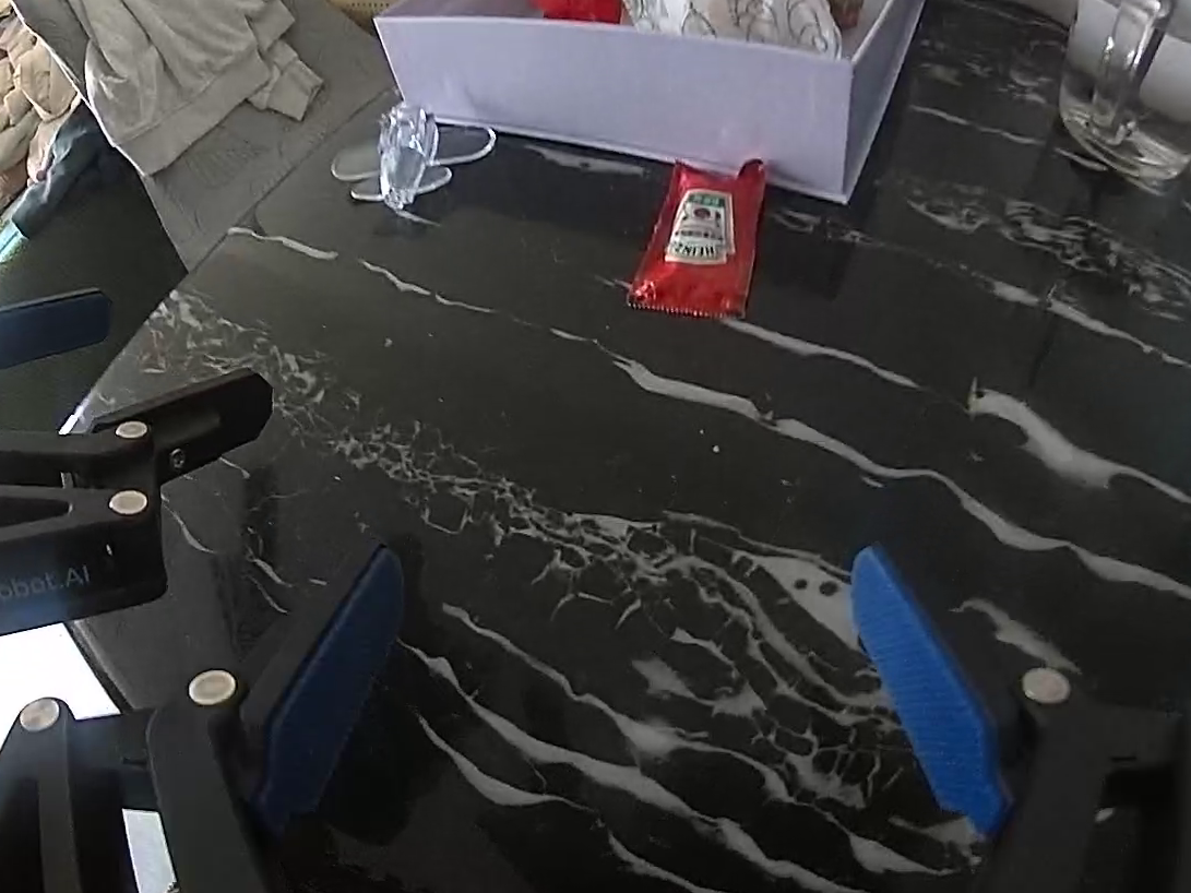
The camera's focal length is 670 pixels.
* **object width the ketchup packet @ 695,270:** 3.5 cm.
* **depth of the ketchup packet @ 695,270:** 21.8 cm.
